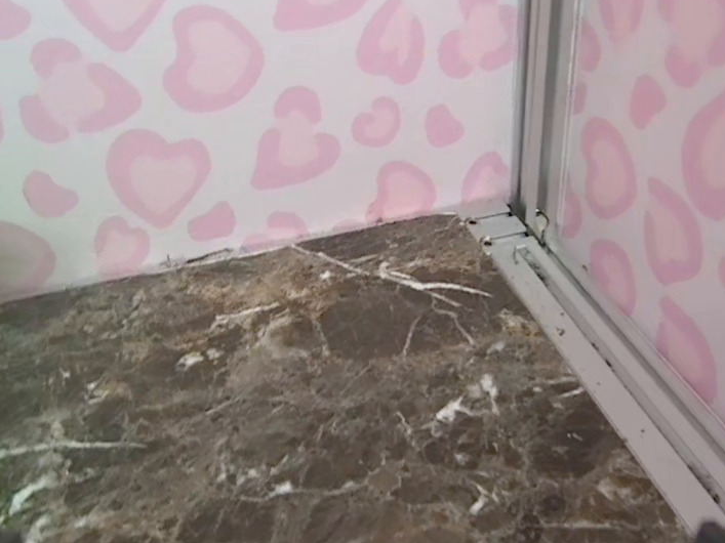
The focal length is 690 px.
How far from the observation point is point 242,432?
1.256 feet

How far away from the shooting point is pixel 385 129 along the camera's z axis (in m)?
0.55

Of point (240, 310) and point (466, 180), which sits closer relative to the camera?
point (240, 310)

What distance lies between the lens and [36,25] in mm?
439

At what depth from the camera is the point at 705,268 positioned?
0.43 metres

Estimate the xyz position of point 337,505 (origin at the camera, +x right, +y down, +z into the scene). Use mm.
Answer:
(-12, 102, 346)

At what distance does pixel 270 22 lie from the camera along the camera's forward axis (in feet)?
1.58

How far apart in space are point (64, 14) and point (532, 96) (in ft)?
1.15

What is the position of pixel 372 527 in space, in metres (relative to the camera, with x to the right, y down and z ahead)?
(0.004, 0.108, 0.336)

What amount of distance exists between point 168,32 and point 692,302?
386 millimetres

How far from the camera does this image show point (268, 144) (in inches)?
20.73

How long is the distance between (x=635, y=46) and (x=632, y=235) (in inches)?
4.88

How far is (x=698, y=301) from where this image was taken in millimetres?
441

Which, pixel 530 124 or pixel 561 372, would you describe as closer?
pixel 561 372

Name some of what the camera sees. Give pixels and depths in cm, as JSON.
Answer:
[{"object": "marble table", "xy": [336, 411], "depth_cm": 39.2}]

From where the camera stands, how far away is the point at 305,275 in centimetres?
49.2

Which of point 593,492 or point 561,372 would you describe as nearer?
point 593,492

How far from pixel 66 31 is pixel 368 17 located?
0.21m
